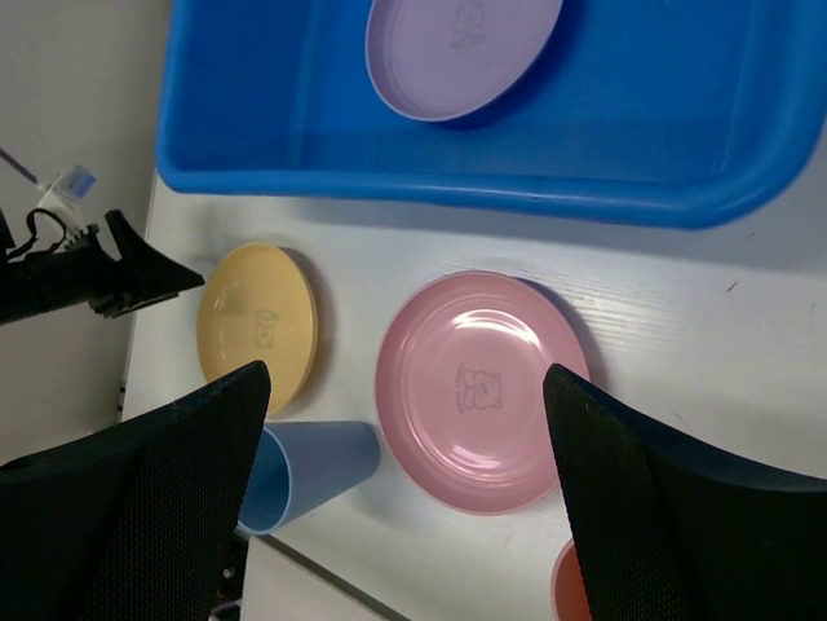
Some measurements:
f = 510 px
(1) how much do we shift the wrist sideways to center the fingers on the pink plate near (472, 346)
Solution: Estimate: 1.8 inches right.
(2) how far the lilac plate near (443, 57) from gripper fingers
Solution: I estimate 15.9 inches.
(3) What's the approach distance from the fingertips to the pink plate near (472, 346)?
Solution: 7.0 inches from the fingertips.
